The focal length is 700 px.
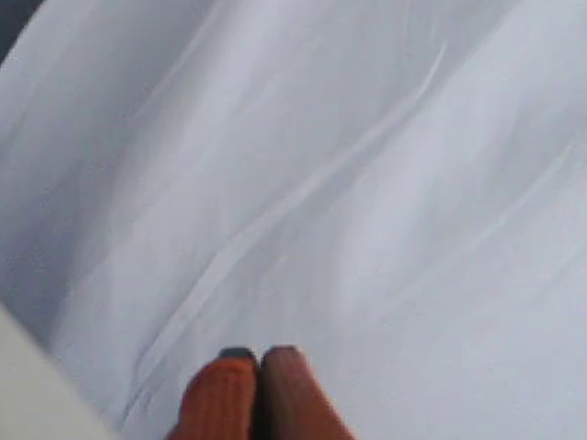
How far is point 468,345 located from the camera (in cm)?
81.8

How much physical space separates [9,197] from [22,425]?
338mm

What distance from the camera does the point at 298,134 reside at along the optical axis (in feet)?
2.660

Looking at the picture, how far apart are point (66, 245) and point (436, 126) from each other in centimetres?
45.7

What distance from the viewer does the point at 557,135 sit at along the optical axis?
807 mm

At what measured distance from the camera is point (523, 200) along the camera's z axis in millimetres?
809

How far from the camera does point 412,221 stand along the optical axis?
820 millimetres

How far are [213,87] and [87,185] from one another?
190 millimetres

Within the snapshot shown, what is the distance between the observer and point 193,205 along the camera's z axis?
2.693 ft

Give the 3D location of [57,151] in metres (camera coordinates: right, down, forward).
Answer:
(-0.280, -0.081, 0.819)

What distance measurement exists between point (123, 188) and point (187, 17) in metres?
0.212

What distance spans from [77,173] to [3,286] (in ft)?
0.549

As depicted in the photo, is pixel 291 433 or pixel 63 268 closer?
pixel 291 433

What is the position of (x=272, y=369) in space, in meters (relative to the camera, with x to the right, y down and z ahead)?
(-0.003, 0.023, 0.106)

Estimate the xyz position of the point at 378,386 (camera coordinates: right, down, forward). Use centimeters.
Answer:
(9.8, 19.4, 82.7)

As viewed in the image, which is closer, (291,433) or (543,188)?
(291,433)

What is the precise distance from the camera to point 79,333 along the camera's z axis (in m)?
0.836

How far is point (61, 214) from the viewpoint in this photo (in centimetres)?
82.5

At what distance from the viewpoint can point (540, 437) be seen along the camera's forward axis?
32.42 inches

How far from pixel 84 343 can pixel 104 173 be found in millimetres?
208
